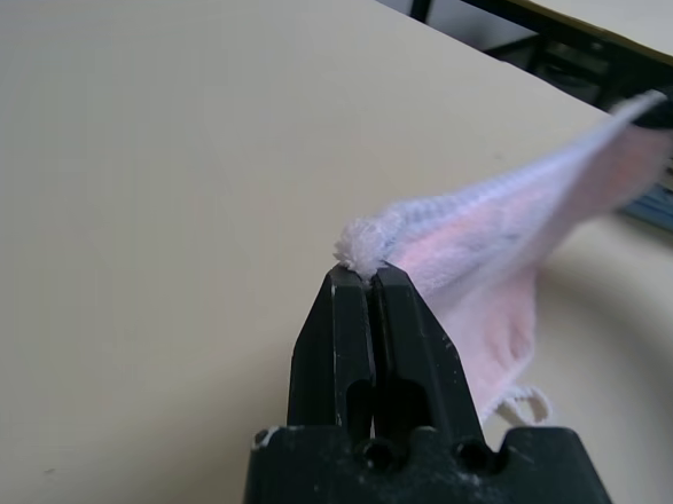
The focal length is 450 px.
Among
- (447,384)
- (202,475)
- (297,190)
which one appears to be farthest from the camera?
(297,190)

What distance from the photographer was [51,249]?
1.283ft

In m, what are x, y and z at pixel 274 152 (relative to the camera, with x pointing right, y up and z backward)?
(-0.073, 0.115, -0.527)

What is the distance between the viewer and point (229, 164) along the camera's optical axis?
1.648 ft

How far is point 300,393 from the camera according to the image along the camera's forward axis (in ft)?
0.262

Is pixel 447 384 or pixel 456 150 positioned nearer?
pixel 447 384

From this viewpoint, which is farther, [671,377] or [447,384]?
[671,377]

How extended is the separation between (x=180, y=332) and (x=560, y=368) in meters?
0.300

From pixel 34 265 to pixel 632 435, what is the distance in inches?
19.20

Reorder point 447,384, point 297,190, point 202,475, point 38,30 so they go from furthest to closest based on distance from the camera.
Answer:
point 38,30 > point 297,190 > point 202,475 > point 447,384

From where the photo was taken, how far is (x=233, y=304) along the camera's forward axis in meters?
0.373

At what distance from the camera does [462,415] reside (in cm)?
7.6

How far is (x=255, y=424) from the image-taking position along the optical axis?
1.003ft

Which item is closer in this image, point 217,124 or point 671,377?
point 671,377

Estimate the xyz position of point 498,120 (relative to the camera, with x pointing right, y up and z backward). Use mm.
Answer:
(229, 187, -645)

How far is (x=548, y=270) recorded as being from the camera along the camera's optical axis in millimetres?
442

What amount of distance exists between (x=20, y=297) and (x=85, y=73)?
0.388 meters

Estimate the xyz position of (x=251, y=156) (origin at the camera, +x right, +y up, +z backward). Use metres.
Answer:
(-0.098, 0.110, -0.519)

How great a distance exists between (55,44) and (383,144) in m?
0.513

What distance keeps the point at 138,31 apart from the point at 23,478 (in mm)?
679

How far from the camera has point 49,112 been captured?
535 mm

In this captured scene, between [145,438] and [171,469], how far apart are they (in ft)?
0.092

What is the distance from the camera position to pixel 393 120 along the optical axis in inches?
24.06
